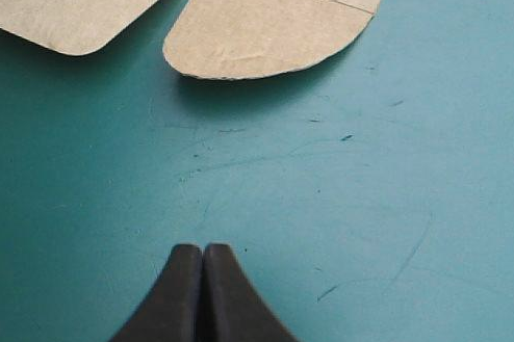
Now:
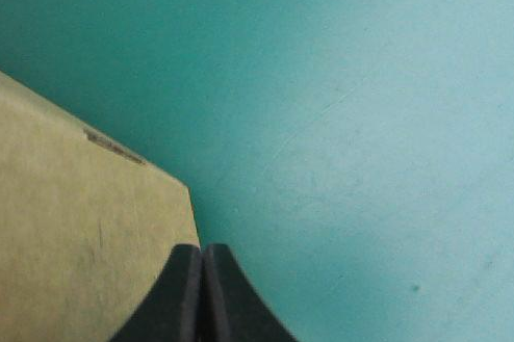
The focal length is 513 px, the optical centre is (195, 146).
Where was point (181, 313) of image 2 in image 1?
on the gripper
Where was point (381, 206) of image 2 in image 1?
out of view
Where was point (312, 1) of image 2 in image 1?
out of view
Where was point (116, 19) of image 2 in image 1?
out of view
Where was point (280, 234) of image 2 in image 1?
out of view
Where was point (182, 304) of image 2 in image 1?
on the gripper
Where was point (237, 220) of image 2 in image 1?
out of view
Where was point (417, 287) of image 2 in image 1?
out of view
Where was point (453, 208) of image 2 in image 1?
out of view
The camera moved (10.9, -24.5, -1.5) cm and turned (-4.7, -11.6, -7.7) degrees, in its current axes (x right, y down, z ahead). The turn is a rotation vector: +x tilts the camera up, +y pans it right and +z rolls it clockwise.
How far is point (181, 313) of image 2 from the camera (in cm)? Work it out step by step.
Same point in image 1: it moves with the camera, so can't triangulate
Estimated depth ≈ 8.7 cm
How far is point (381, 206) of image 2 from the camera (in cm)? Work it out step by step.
Same point in image 1: out of view, so can't triangulate
Estimated depth ≈ 28.4 cm
